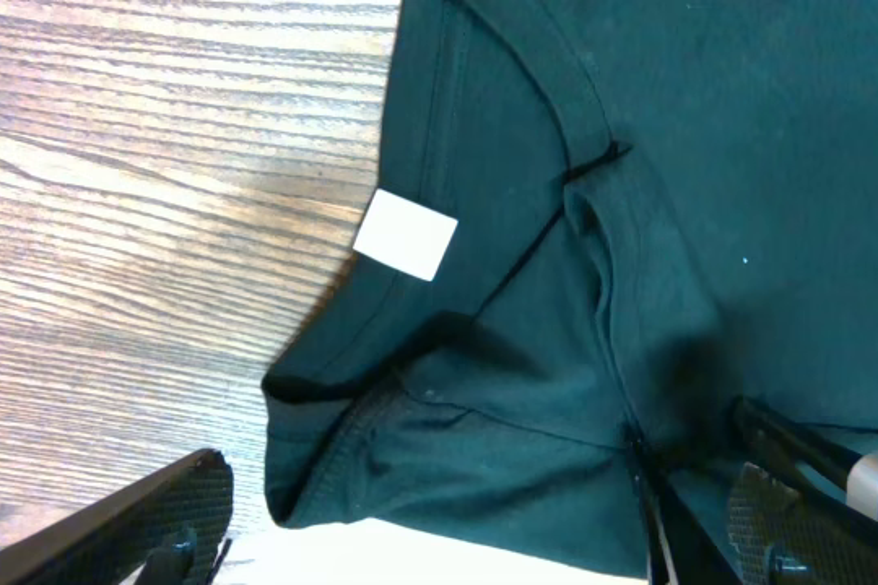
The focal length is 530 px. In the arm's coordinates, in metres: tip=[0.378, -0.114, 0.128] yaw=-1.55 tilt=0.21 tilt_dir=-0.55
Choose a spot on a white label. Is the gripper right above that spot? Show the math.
White label: pixel (405, 233)
Going straight down, the gripper lands at: (447, 284)
Error right in the picture ≈ -0.017 m
Error up in the picture ≈ 0.022 m
Picture right, in the arm's axes = (cos(yaw), sin(yaw)) = (cos(-1.55), sin(-1.55)) = (0.021, -1.000)
Picture up, in the arm's axes = (-sin(yaw), cos(yaw)) = (1.000, 0.021)
Move = error right * picture right + error up * picture up = -0.017 * (0.021, -1.000) + 0.022 * (1.000, 0.021) = (0.022, 0.017) m
Goal = tip + move = (0.378, -0.114) + (0.022, 0.017) = (0.400, -0.097) m
Distance to move = sqrt(0.022^2 + 0.017^2) = 0.028 m
Lined up (within 0.02 m)? 0.028 >= 0.02, so no
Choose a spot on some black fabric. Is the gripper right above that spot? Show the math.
Black fabric: pixel (708, 164)
Going straight down, the gripper lands at: (447, 284)
Error right in the picture ≈ 0.110 m
Error up in the picture ≈ 0.051 m
Picture right, in the arm's axes = (cos(yaw), sin(yaw)) = (cos(-1.55), sin(-1.55)) = (0.021, -1.000)
Picture up, in the arm's axes = (-sin(yaw), cos(yaw)) = (1.000, 0.021)
Move = error right * picture right + error up * picture up = 0.110 * (0.021, -1.000) + 0.051 * (1.000, 0.021) = (0.053, -0.109) m
Goal = tip + move = (0.378, -0.114) + (0.053, -0.109) = (0.431, -0.223) m
Distance to move = sqrt(0.053^2 + (-0.109)^2) = 0.121 m
Lined up (within 0.02 m)? 0.121 >= 0.02, so no
